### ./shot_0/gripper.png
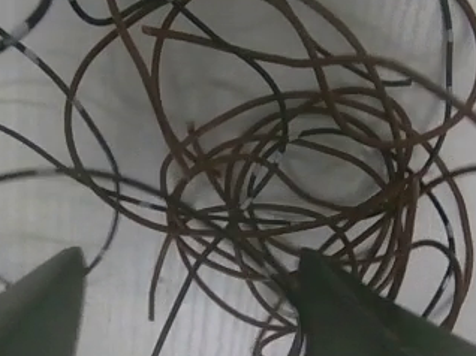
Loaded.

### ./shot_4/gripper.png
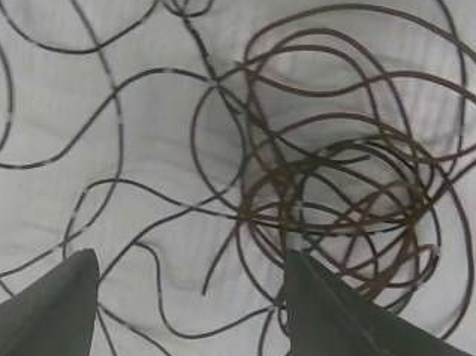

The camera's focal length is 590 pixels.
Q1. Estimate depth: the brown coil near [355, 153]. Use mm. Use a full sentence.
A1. The distance from the camera to the brown coil near [355, 153] comes out to 212 millimeters.

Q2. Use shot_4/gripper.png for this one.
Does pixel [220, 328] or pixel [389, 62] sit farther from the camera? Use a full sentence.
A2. Out of pixel [220, 328] and pixel [389, 62], the one further from the camera is pixel [220, 328].

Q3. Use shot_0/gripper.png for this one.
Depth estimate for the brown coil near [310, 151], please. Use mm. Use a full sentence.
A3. The brown coil near [310, 151] has a depth from the camera of 158 millimeters.

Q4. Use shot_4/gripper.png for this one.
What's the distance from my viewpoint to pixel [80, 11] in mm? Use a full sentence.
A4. Along the camera's viewing axis, pixel [80, 11] is 216 millimeters out.

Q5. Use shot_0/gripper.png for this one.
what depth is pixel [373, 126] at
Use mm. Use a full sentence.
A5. The z-distance from the camera to pixel [373, 126] is 153 millimeters.

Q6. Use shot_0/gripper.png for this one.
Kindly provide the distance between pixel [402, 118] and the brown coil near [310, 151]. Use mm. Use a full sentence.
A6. The distance from pixel [402, 118] to the brown coil near [310, 151] is 24 millimeters.

